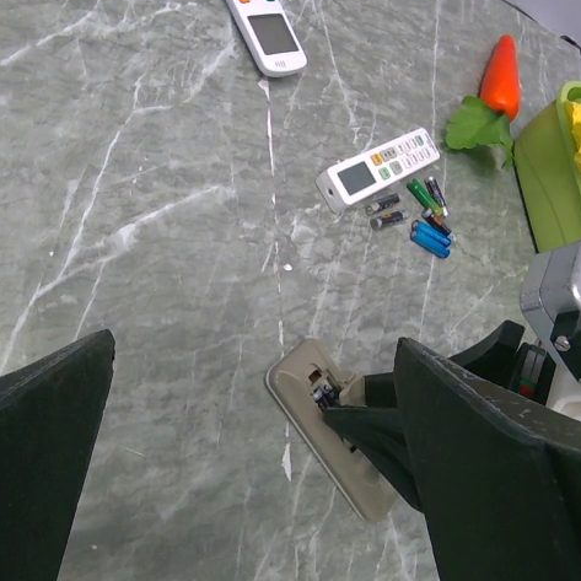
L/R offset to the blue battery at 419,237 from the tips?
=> It comes to 13.8 cm to the right.
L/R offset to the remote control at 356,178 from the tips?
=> It comes to 7.3 cm to the right.
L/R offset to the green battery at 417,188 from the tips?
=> It comes to 14.0 cm to the right.
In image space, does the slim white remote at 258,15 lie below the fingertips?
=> No.
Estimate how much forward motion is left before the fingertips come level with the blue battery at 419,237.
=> Still 23.8 cm.
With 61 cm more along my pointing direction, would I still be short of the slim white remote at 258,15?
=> no
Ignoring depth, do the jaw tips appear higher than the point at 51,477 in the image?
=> Yes.
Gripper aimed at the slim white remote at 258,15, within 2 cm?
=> no
